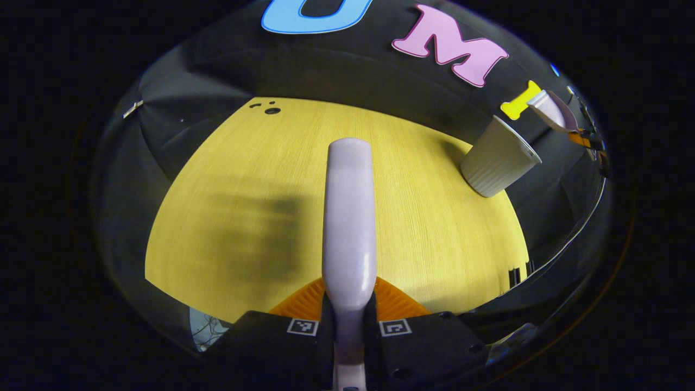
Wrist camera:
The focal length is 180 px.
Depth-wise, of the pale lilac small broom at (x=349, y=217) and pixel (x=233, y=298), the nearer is the pale lilac small broom at (x=349, y=217).
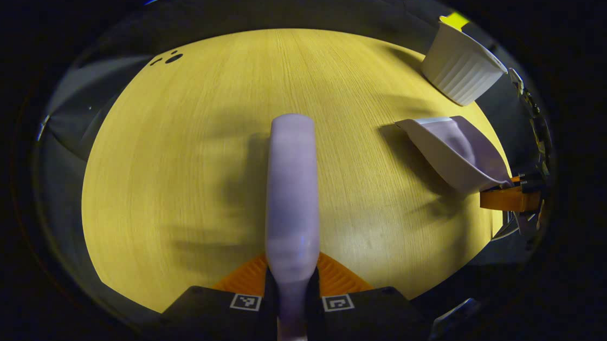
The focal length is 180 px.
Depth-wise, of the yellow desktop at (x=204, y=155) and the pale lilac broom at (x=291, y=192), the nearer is the pale lilac broom.
